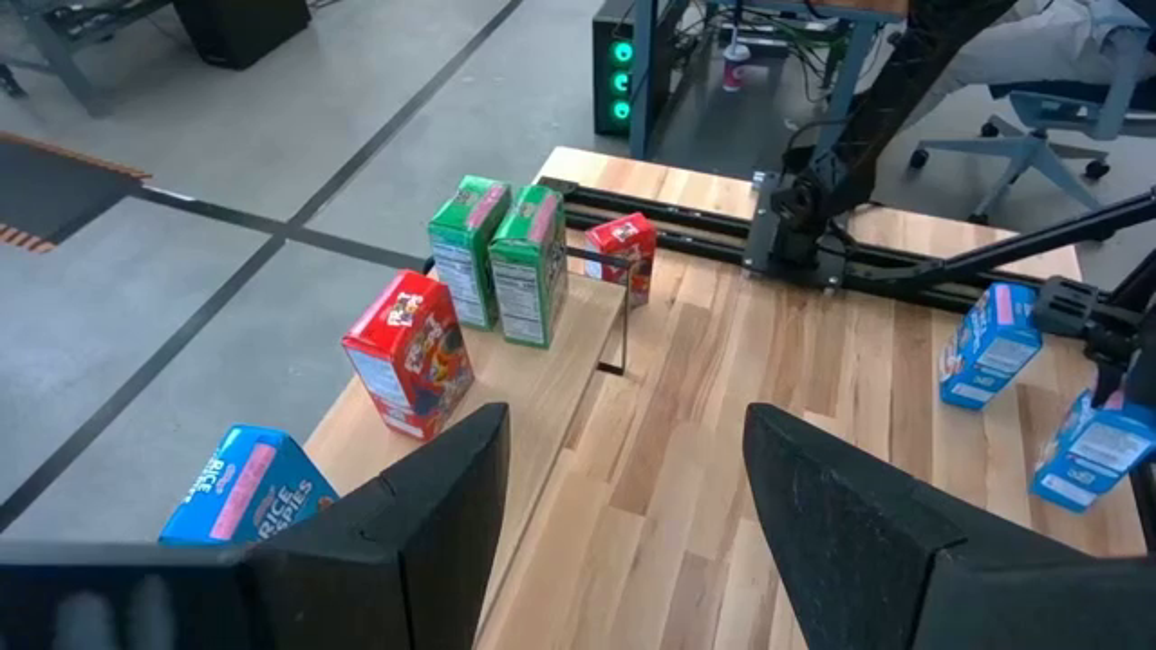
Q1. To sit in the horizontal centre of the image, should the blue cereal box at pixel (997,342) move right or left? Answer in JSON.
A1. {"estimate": "left"}

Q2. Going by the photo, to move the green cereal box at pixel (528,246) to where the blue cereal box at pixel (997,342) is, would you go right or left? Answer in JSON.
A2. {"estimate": "right"}

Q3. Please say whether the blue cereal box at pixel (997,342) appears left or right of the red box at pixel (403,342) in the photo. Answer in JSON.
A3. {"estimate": "right"}

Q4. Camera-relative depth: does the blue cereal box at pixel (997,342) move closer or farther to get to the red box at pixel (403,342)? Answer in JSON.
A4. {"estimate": "closer"}

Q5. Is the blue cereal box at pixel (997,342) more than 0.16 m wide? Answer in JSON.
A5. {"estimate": false}

